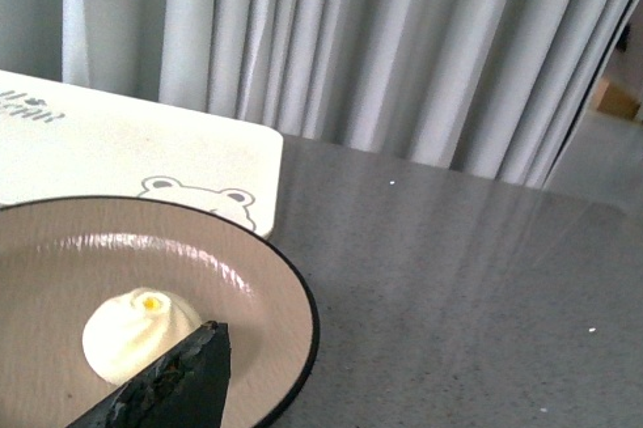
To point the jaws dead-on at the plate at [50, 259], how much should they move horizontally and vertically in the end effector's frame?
left by 0.215 metres, then down by 0.108 metres
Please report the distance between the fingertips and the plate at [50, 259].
0.303 metres
